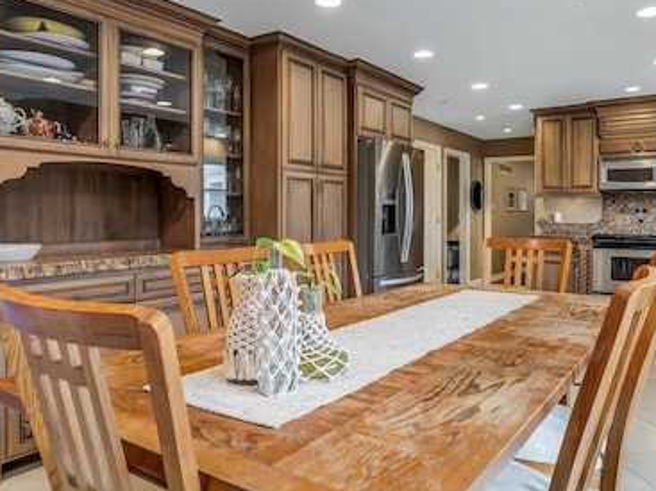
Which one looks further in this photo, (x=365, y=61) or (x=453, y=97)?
(x=453, y=97)

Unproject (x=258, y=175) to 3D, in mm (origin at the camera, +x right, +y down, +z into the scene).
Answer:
(-466, -484, 3712)

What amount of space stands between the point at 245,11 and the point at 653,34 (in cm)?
262

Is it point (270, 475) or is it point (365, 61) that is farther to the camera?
point (365, 61)

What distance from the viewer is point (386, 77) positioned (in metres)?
4.44

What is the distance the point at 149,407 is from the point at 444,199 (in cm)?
658

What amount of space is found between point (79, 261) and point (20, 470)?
938 mm

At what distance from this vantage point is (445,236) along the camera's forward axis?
7387mm

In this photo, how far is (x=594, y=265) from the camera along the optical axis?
17.9 ft

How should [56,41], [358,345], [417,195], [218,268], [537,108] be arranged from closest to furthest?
[358,345], [218,268], [56,41], [417,195], [537,108]

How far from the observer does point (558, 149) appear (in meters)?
5.80

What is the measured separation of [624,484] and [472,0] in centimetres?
247

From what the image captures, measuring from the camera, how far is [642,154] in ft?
17.3

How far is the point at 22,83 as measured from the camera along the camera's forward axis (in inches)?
101

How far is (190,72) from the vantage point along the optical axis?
3.25 metres

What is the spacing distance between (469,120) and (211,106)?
4.19m

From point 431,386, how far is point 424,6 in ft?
8.10

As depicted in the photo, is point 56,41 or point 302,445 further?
point 56,41

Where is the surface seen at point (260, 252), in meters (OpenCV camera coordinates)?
(-0.19, 0.02, 1.59)

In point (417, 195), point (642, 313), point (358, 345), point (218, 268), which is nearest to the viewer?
point (642, 313)

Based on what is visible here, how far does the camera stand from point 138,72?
301 centimetres

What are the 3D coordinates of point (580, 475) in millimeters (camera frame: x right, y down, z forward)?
(490, 443, 1065)

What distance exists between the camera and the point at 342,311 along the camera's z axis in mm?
2050
